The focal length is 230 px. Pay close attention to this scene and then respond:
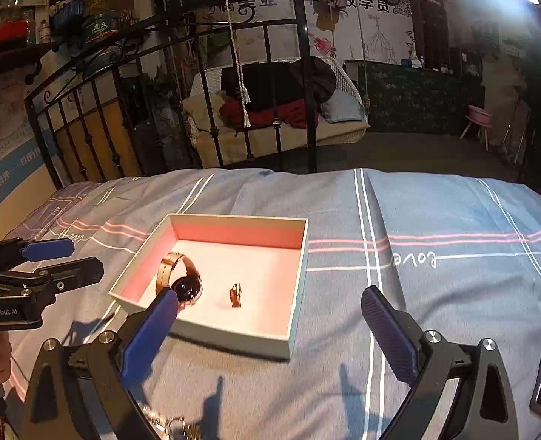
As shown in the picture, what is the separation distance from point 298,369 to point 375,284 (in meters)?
0.127

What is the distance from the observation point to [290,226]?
0.912 ft

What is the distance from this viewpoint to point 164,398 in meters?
0.148

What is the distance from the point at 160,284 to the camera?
0.702 feet

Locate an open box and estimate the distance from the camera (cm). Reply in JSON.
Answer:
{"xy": [298, 279], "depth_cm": 20.1}

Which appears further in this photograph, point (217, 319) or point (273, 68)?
point (273, 68)

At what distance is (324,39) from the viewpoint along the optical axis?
1.839 metres

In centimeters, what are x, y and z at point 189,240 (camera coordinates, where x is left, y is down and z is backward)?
(12.1, 3.1, -33.4)

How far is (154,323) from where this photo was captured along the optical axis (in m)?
0.080

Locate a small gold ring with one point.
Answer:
[236, 293]

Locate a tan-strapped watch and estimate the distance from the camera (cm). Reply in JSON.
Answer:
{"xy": [180, 278], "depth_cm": 26.6}

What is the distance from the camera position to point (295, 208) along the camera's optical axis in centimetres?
36.0

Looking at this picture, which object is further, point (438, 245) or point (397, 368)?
point (438, 245)

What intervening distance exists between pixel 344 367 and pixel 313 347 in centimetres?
3.6

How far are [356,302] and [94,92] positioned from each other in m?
1.032

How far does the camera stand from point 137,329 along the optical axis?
0.069 metres

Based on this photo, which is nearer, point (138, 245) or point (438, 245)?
point (438, 245)

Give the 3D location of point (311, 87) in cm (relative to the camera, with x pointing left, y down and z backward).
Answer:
(-13.9, -45.1, -69.0)

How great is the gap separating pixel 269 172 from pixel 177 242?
0.862ft

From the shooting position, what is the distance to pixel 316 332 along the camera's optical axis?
0.663 feet
